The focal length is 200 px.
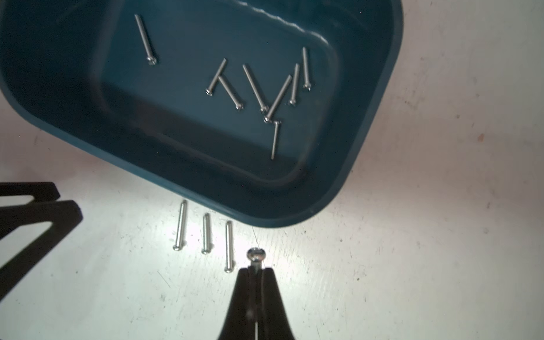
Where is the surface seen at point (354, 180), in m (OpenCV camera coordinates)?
(0.076, 0.009, 0.187)

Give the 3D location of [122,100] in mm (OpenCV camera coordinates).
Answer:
(-145, -63, 183)

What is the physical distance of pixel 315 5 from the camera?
0.15 m

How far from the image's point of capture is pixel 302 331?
19.8cm

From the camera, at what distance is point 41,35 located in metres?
0.14

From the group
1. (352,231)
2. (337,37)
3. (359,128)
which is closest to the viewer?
(359,128)

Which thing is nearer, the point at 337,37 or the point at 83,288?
the point at 337,37

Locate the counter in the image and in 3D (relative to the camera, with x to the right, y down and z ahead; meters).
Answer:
(413, 236), at (0.132, 0.058, 0.191)

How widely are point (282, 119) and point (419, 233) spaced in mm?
162

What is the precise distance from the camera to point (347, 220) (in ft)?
0.62

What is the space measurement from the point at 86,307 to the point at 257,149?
0.24 meters

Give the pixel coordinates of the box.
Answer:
(171,129)

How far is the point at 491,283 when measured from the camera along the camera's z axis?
0.19m

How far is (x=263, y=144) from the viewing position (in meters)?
0.18

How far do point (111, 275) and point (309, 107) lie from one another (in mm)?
253

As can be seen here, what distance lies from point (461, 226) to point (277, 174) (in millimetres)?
175

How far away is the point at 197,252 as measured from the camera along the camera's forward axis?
19.4cm

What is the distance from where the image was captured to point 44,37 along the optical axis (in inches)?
5.71
